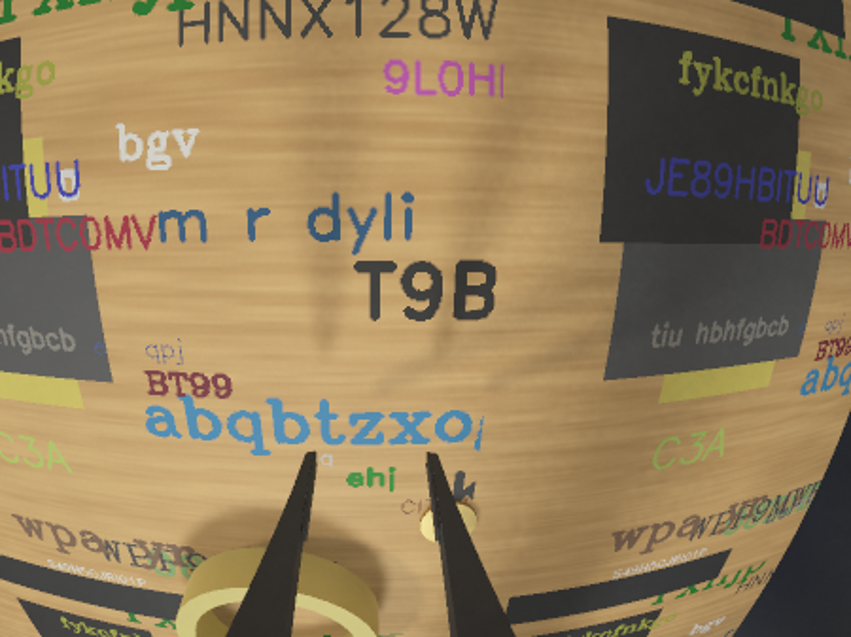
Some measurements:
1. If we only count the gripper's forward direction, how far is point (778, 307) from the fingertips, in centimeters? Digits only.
3.1
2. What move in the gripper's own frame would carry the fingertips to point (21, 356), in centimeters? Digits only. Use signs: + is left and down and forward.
14.2, -1.7, 2.4
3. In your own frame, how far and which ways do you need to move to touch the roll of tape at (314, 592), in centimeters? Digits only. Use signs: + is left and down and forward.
2.3, 7.6, -0.1
